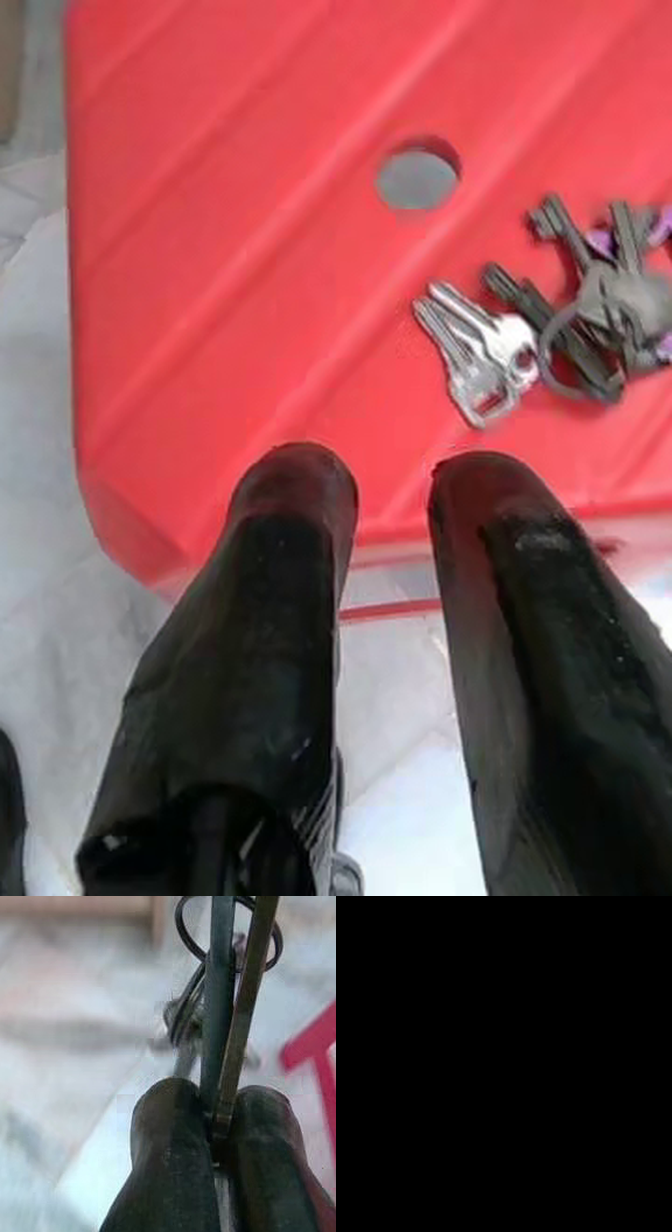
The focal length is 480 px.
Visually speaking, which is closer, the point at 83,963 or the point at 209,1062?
the point at 209,1062

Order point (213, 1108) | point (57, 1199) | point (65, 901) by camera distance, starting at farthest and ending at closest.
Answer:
1. point (65, 901)
2. point (57, 1199)
3. point (213, 1108)

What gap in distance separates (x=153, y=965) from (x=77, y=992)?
0.445 ft

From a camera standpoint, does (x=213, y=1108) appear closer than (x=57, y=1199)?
Yes

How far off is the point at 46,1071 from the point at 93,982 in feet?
0.574

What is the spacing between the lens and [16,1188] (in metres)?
0.651

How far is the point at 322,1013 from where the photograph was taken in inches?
24.17

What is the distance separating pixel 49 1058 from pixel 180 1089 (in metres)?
0.664

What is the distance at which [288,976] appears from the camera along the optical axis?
0.805 m

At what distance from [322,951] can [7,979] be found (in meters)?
0.539

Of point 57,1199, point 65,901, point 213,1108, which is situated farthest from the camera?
point 65,901

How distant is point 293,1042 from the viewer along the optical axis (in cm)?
70.2

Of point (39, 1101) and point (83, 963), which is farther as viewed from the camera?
point (83, 963)

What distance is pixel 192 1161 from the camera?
69 mm

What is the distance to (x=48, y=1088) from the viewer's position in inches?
27.94

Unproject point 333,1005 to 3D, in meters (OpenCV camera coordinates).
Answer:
(0.205, -0.073, 0.589)

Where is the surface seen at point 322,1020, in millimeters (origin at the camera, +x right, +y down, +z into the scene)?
(201, -56, 614)

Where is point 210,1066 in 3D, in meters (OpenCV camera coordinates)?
(0.008, 0.001, 0.087)

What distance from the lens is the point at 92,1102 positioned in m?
0.701

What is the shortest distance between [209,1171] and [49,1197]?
62.5 centimetres

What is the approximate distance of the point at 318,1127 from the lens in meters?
0.692

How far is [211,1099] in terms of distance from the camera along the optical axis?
87 mm

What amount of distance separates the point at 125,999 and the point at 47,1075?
179mm
